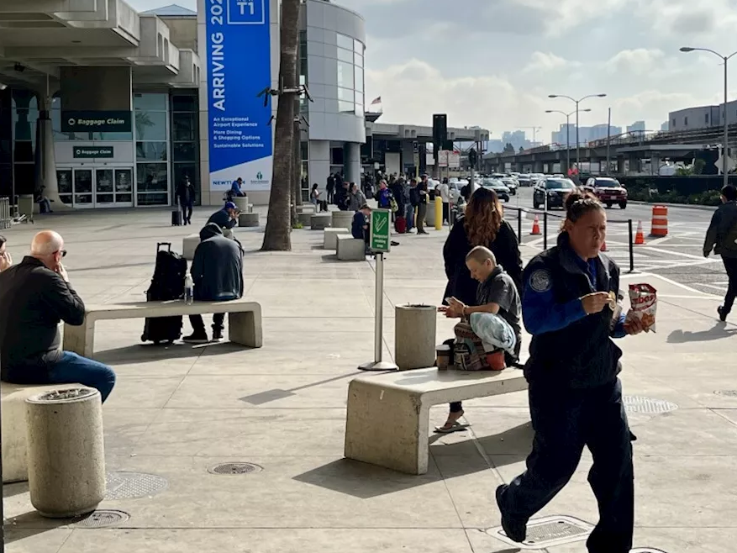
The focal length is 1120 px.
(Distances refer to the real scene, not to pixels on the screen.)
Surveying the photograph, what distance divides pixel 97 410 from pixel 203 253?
6.18 metres

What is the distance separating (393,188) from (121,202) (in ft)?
86.4

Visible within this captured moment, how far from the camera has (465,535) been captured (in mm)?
5888

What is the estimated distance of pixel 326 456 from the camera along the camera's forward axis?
7.53 m

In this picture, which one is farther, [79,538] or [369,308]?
[369,308]

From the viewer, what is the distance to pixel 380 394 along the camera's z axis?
7.27 meters

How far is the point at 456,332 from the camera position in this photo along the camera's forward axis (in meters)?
7.96

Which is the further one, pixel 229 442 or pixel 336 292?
pixel 336 292

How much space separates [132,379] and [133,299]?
6.14 m

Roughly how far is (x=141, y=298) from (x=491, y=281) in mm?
9295

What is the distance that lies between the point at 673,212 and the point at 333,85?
25641 mm

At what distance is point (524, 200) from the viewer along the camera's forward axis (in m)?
77.5

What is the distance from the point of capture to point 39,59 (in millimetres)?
46679

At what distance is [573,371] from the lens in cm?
514

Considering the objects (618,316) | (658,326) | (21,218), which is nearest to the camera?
(618,316)

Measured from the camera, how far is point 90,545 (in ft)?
18.5

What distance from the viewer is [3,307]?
713 centimetres

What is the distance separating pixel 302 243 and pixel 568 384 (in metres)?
24.6

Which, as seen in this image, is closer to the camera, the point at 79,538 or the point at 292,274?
the point at 79,538

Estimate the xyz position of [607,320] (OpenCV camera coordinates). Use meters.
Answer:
(1.12, 0.21, 5.24)

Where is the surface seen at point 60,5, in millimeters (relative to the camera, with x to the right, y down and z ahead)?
(-9491, -8340, 34177)

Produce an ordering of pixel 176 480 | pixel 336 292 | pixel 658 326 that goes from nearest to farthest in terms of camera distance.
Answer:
1. pixel 176 480
2. pixel 658 326
3. pixel 336 292

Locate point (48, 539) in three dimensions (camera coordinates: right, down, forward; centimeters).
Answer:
(-165, 136, 574)
